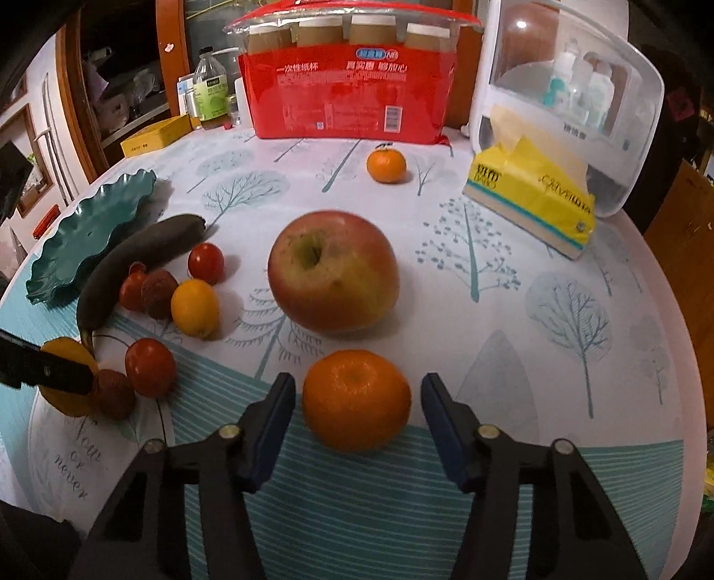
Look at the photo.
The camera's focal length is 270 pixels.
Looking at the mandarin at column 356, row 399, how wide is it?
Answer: 4.5 cm.
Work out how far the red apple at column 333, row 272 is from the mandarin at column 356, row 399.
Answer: 5.3 cm.
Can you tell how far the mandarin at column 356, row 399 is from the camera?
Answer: 9.7 cm.
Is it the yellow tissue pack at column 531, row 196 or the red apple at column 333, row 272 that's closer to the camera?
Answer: The red apple.
